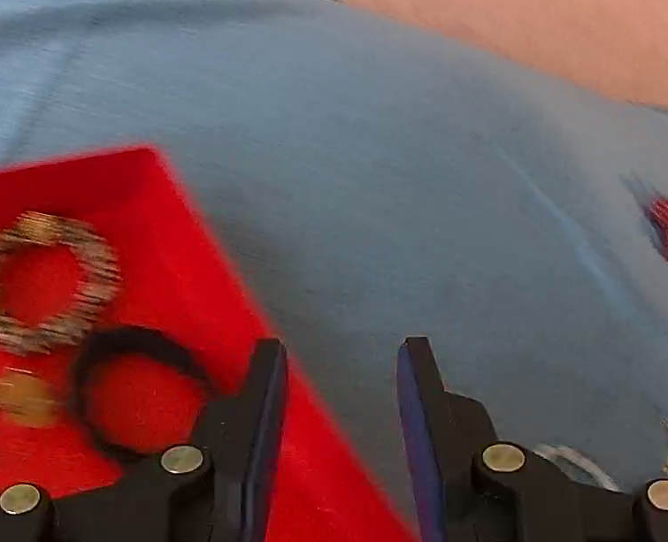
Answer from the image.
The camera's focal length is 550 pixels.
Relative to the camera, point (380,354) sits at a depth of 23.6 centimetres.
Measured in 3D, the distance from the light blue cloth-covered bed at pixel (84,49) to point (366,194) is 19.1 centimetres.
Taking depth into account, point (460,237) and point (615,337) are 11.7 centimetres apart.
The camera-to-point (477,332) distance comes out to 26.4 centimetres.
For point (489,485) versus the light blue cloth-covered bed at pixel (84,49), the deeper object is the light blue cloth-covered bed at pixel (84,49).
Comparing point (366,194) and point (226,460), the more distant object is point (366,194).
